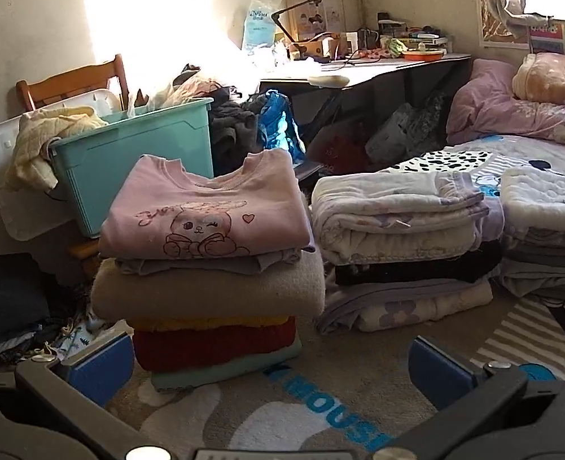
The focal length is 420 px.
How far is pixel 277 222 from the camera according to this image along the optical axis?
15.15 inches

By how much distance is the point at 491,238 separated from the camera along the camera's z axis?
501 mm

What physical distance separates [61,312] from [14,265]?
0.219 metres

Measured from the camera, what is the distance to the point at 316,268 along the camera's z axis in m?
0.418

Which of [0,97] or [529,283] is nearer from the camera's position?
[529,283]

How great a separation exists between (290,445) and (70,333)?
0.958m

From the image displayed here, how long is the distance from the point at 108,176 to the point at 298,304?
825 millimetres

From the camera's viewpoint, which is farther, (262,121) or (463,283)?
(262,121)

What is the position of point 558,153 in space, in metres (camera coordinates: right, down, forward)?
(0.826, -0.229, 1.047)

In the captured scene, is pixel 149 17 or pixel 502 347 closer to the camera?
pixel 502 347

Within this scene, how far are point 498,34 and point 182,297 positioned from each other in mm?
1806

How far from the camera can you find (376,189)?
20.79 inches

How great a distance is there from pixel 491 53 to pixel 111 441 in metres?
2.039

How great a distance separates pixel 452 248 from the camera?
0.497 m

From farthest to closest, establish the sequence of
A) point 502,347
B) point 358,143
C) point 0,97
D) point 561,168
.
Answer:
point 358,143 → point 0,97 → point 561,168 → point 502,347

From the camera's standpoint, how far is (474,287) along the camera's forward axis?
0.544 metres

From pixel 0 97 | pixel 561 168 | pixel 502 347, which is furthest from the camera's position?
pixel 0 97

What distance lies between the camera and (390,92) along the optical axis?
203.2 cm

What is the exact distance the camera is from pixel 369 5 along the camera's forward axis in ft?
6.770

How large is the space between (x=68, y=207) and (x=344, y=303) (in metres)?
1.111

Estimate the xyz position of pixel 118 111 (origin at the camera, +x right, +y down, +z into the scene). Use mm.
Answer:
(-571, -417, 1358)

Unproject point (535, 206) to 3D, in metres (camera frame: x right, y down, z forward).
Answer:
(0.347, -0.033, 0.502)

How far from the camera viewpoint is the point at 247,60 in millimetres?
1459
